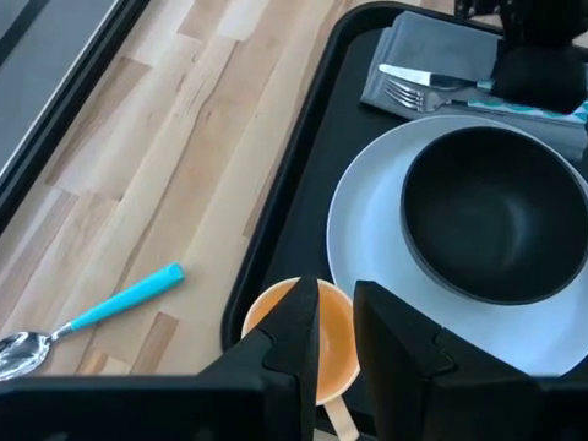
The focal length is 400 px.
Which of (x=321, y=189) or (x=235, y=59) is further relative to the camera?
(x=235, y=59)

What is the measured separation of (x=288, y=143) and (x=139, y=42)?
236 mm

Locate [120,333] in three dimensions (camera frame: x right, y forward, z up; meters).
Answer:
(-0.161, 0.370, -0.106)

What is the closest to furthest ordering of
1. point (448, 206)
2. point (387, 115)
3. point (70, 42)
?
point (448, 206) < point (387, 115) < point (70, 42)

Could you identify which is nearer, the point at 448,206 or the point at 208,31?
the point at 448,206

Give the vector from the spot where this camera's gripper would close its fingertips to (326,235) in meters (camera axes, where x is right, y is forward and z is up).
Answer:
(0.020, 0.285, 0.005)

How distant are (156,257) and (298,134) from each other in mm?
190

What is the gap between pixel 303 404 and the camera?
0.065m

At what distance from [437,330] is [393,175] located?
34.5 cm

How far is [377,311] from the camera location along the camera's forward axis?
82 millimetres

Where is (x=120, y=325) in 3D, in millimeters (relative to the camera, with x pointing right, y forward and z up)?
(-163, 373, -98)

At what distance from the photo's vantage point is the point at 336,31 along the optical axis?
0.469 m

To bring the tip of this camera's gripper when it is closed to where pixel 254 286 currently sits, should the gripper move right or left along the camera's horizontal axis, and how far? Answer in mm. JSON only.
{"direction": "left", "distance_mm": 50}

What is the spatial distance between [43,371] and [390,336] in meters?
0.396

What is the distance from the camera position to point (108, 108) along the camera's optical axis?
45.0 centimetres

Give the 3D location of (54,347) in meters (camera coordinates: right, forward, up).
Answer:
(-0.222, 0.368, -0.117)

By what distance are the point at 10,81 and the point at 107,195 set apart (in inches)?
66.19

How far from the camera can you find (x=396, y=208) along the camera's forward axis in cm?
39.8

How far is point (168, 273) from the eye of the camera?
1.229 feet

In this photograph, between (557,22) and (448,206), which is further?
(448,206)

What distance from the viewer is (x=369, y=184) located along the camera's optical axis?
0.397 metres

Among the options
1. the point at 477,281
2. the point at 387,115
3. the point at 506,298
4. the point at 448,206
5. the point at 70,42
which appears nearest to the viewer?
the point at 506,298

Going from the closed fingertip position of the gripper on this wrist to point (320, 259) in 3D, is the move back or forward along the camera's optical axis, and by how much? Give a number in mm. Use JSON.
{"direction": "forward", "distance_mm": 277}

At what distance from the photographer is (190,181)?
0.419 meters

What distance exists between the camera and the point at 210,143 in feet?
1.421

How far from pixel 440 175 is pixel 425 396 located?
333 millimetres

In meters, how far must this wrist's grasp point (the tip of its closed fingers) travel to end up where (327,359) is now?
0.191
